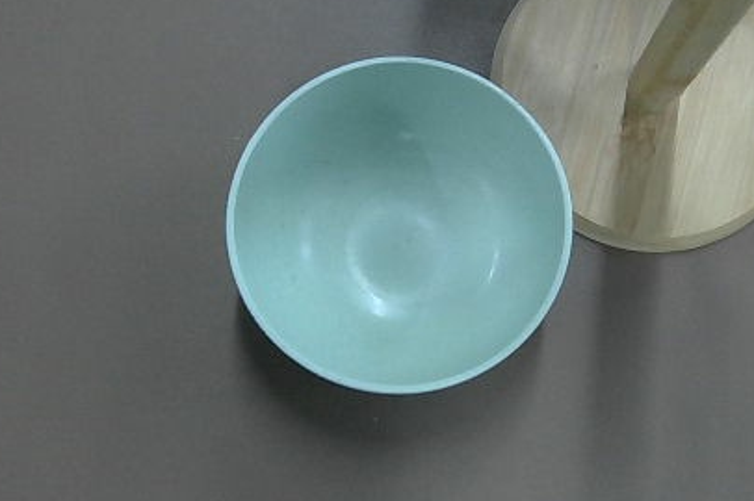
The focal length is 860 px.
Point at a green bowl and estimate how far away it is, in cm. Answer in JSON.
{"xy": [398, 223], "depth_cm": 38.1}
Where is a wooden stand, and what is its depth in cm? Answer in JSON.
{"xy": [673, 108], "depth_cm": 39.4}
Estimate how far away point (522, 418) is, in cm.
37.9
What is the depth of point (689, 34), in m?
0.31
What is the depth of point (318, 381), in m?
0.38
